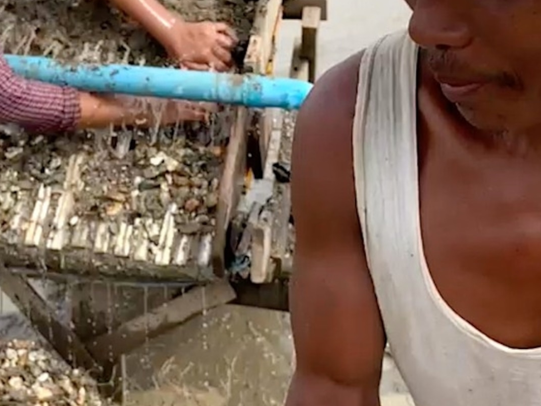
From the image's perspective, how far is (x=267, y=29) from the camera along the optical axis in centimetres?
307

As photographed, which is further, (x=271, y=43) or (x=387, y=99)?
(x=271, y=43)

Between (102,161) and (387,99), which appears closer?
(387,99)

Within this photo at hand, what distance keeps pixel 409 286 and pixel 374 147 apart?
6.3 inches

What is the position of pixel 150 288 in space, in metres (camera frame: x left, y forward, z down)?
(0.35, 3.24, 0.25)

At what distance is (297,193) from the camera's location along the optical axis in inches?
52.6

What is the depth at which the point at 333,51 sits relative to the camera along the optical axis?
292 inches

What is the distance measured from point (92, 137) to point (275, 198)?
54 cm

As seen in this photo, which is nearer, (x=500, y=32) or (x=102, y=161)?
(x=500, y=32)

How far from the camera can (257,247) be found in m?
2.68

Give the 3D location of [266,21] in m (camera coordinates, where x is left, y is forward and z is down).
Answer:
(0.01, 3.07, -0.50)

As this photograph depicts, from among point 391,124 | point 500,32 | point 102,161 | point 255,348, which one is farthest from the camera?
point 255,348

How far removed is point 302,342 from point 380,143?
29 centimetres

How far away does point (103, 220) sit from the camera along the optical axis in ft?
8.86

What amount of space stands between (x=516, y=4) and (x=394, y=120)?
0.27m

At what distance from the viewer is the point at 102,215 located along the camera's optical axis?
107 inches

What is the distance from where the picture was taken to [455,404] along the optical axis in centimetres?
135

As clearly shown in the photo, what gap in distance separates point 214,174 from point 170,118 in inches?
7.3

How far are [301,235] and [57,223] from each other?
1.44m

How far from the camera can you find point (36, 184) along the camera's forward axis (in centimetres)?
276

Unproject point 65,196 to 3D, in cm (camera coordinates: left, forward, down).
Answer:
(50, 272, -1)

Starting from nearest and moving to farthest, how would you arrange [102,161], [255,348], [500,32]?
[500,32] < [102,161] < [255,348]

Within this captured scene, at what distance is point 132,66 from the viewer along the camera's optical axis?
2719mm
